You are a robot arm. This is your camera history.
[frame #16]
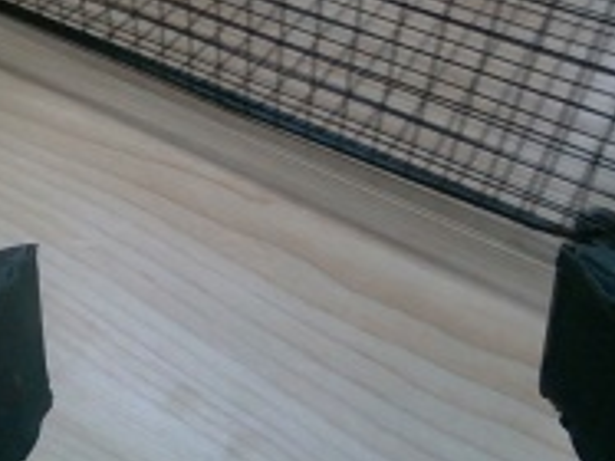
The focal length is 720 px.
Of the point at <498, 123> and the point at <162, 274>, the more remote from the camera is the point at <498, 123>.
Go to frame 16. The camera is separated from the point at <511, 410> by twenty-one centimetres.
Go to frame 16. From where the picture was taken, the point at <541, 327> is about twenty-three centimetres away.
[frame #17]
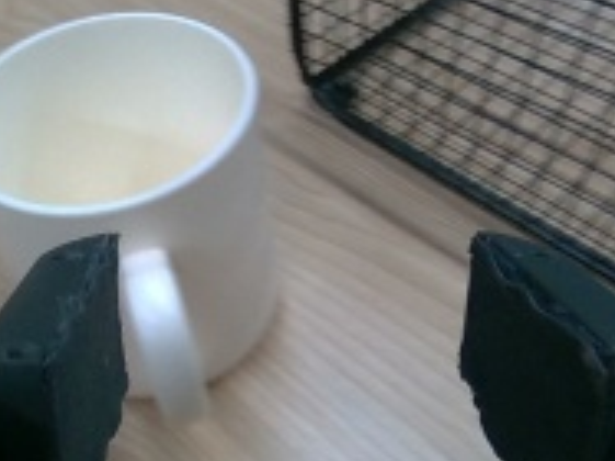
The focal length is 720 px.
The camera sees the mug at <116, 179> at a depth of twenty-four centimetres.
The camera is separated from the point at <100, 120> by twenty-two centimetres.
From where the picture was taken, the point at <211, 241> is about eighteen centimetres away.
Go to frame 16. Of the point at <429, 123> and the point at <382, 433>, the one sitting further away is the point at <429, 123>.
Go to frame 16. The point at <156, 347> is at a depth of twenty-one centimetres.
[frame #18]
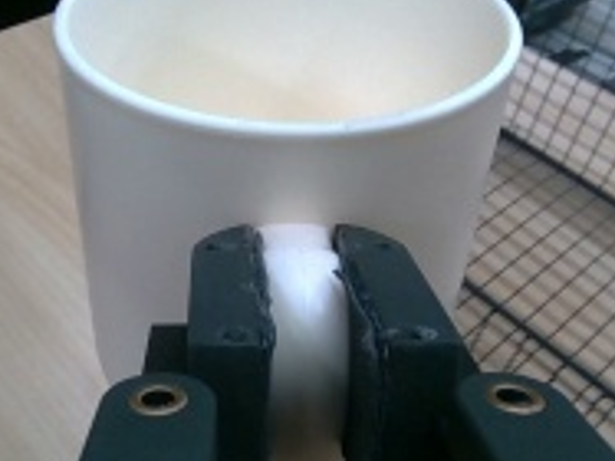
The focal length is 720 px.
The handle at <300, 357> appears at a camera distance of eight centimetres.
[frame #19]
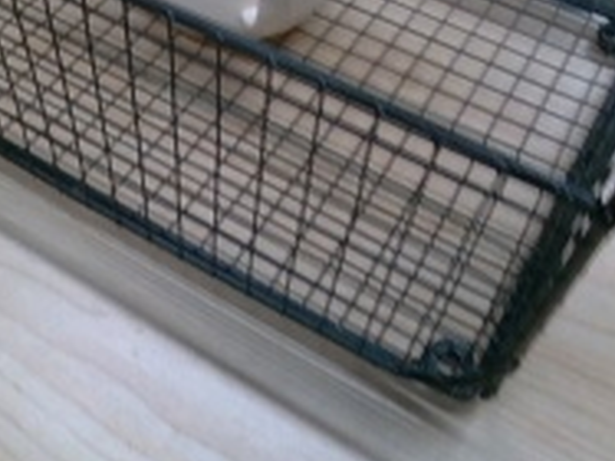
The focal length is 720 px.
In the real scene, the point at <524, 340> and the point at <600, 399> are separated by six centimetres, point to point.
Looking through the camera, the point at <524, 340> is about nineteen centimetres away.
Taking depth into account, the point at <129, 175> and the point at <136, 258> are three centimetres apart.
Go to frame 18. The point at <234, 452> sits eight centimetres from the camera.
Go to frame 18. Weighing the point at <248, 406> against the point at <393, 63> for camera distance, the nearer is the point at <248, 406>.
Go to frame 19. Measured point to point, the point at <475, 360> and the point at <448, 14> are seventeen centimetres apart.
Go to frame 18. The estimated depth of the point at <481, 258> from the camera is thirty-eight centimetres.
